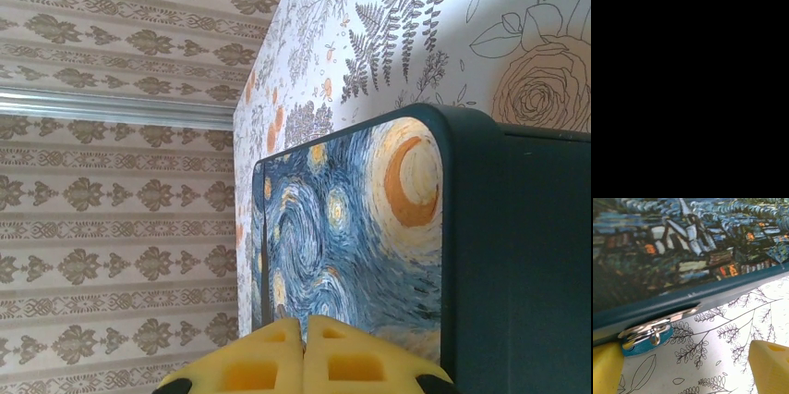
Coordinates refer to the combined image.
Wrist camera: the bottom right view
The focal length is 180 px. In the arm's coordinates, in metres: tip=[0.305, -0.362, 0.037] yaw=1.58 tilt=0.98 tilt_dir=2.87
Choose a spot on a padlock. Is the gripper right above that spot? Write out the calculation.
Padlock: pixel (645, 347)
Going straight down, the gripper lands at: (674, 353)
Gap right in the picture ≈ -0.021 m
Gap up in the picture ≈ 0.000 m
Picture right, in the arm's axes = (cos(yaw), sin(yaw)) = (cos(1.58), sin(1.58)) = (-0.009, 1.000)
Picture up, in the arm's axes = (-sin(yaw), cos(yaw)) = (-1.000, -0.009)
Move = gap right × picture right + gap up × picture up = -0.021 × (-0.009, 1.000) + 0.000 × (-1.000, -0.009) = (0.000, -0.021) m
New position = tip + move = (0.305, -0.362) + (0.000, -0.021) = (0.305, -0.383) m
Distance to move = √(0.000² + (-0.021)²) = 0.021 m
Lined up (within 0.02 m)? 0.021 ≥ 0.02, so no
